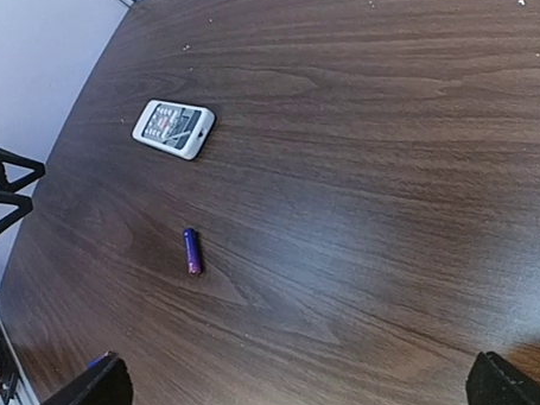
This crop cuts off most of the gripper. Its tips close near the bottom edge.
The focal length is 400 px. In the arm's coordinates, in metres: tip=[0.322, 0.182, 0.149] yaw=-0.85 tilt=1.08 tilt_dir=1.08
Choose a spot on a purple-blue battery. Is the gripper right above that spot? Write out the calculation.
Purple-blue battery: at (189, 234)
Where the gripper would land: (440, 380)
Gap right in the image ≈ -0.198 m
Gap up in the image ≈ 0.132 m
Image right, in the arm's axes = (cos(yaw), sin(yaw)) = (cos(-0.85), sin(-0.85)) = (0.660, -0.751)
Image up, in the arm's axes = (-sin(yaw), cos(yaw)) = (0.751, 0.660)
Move = gap right × image right + gap up × image up = -0.198 × (0.660, -0.751) + 0.132 × (0.751, 0.660) = (-0.032, 0.236) m
New position = tip + move = (0.322, 0.182) + (-0.032, 0.236) = (0.290, 0.418) m
Length of the move = √((-0.032)² + 0.236²) = 0.238 m
Lined up (within 0.02 m)? 0.238 ≥ 0.02, so no
